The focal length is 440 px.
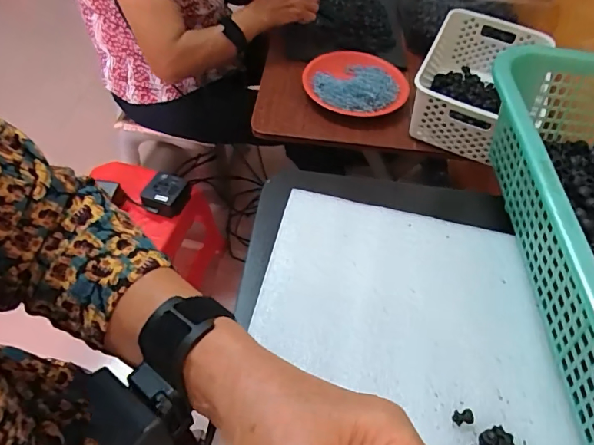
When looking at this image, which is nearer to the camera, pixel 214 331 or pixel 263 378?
pixel 263 378

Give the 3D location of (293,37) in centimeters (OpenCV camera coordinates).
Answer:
(-0.6, -39.6, 93.5)

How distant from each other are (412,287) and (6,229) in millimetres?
271

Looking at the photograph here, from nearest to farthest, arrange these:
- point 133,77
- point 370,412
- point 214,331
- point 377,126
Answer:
point 370,412, point 214,331, point 377,126, point 133,77

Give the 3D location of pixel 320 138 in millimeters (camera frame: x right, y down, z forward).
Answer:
(44, -149, 774)

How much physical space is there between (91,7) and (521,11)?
2.976 feet

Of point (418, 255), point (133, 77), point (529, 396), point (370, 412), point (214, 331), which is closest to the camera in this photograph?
point (370, 412)

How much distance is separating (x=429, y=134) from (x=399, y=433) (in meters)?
0.634

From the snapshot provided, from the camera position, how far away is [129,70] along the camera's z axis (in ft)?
3.122

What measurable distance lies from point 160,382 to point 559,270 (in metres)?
0.259

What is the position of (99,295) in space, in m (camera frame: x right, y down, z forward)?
(-0.120, 0.044, 0.291)

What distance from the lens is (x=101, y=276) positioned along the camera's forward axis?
29.5 centimetres

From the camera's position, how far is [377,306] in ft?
1.080

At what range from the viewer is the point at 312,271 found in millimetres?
346

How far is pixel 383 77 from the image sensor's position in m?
0.842

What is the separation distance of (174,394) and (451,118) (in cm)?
60.7

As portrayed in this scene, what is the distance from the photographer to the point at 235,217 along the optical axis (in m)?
1.283

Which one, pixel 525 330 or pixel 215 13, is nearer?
pixel 525 330

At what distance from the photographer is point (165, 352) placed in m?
0.252

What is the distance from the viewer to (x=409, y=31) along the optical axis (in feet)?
3.059

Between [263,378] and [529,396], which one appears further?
[529,396]

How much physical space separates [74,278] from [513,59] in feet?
1.284

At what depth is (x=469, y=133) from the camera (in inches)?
27.55
